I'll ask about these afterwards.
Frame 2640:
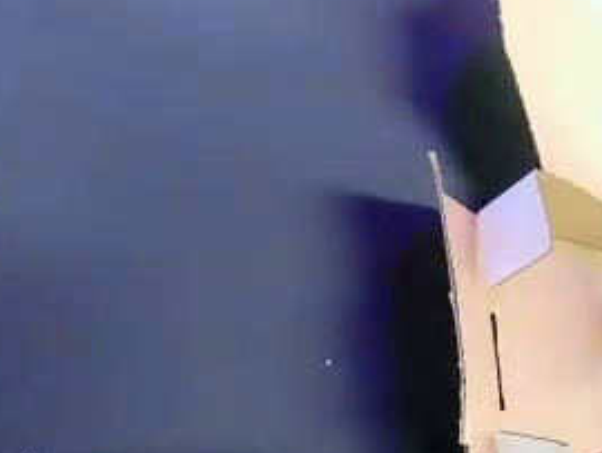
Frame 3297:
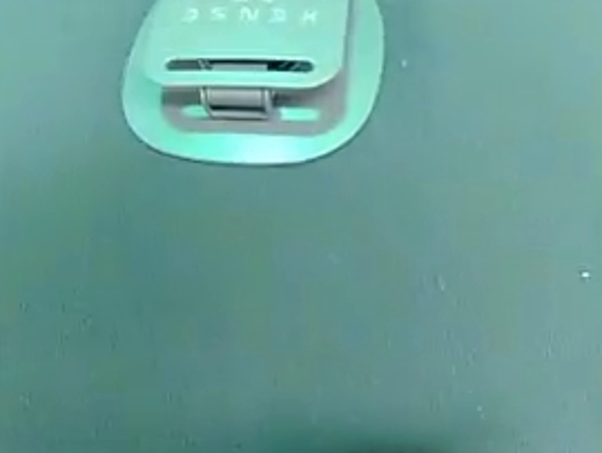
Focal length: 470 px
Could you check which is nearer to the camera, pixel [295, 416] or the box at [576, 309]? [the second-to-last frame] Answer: pixel [295, 416]
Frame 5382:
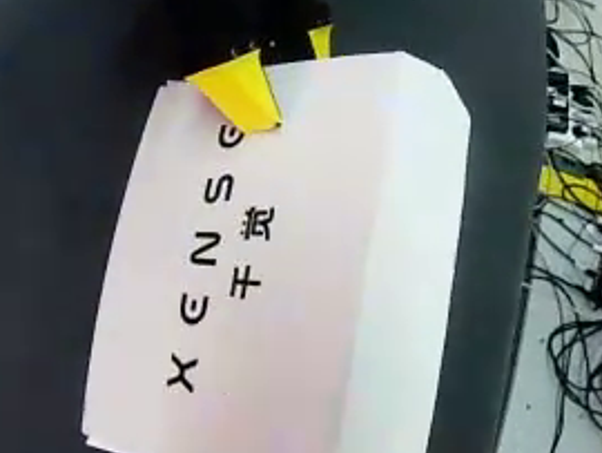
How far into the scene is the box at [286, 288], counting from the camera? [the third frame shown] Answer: about 6.9 inches
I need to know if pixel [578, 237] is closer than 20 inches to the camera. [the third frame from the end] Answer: yes
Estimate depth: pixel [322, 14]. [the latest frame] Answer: about 8.4 inches
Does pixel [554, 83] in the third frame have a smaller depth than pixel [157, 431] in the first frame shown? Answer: no
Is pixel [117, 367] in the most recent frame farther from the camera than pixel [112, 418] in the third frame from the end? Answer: yes
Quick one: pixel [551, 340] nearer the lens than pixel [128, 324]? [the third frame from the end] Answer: no
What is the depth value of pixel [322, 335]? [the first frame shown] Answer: about 6.2 inches
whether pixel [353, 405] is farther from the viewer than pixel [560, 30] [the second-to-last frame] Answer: no
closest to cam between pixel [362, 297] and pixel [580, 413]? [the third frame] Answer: pixel [362, 297]
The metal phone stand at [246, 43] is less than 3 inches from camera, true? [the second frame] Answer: no
